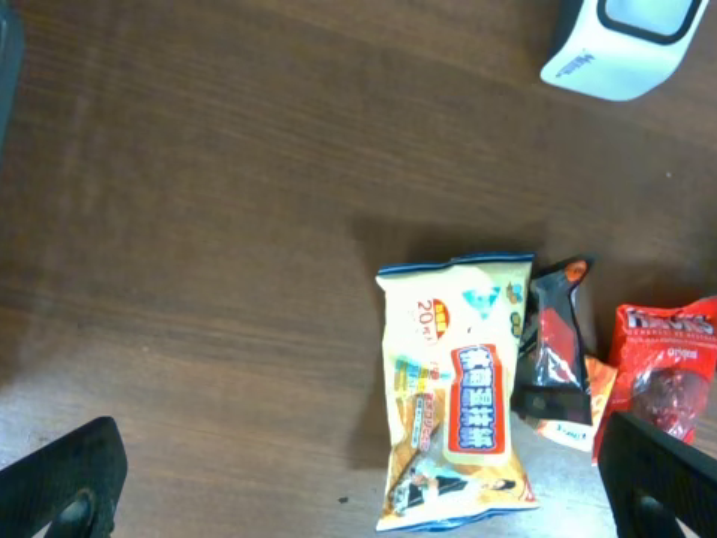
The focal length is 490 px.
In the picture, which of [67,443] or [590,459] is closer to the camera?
[67,443]

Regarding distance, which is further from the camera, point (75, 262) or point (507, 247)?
point (507, 247)

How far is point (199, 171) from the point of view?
37.7 cm

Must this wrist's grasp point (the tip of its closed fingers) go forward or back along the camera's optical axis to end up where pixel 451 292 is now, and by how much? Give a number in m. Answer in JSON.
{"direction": "forward", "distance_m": 0.281}

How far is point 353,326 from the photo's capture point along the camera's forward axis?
40.1 centimetres

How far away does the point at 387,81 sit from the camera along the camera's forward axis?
1.276ft

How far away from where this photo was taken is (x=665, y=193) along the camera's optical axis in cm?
42.5

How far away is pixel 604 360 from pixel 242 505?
338 millimetres

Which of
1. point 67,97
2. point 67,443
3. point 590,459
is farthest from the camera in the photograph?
point 590,459

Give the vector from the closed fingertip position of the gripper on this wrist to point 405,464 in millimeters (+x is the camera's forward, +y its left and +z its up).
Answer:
(274, -35, -115)

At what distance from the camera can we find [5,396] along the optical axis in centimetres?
37.2

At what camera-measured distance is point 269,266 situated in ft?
1.28

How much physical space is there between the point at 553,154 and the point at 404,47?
6.07 inches

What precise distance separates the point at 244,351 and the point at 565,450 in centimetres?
29.8

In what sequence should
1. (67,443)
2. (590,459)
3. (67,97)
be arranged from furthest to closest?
(590,459) > (67,97) > (67,443)

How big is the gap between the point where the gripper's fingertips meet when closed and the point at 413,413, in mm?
296

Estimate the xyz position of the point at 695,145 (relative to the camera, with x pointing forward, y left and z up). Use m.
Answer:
(0.424, -0.301, 0.110)

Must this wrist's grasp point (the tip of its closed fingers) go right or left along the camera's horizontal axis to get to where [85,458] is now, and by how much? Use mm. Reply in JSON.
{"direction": "left", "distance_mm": 47}

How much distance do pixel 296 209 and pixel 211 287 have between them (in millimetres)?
91

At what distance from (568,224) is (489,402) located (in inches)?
6.67

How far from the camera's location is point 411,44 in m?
0.39

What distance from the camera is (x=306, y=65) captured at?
1.250ft

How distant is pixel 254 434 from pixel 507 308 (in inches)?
8.95

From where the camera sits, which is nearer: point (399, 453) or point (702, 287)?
point (399, 453)

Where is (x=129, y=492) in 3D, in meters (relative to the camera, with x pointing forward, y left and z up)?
(0.389, 0.184, -0.180)

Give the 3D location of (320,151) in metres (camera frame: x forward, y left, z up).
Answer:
(0.387, 0.030, 0.093)

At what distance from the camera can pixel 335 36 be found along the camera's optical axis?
1.252 ft
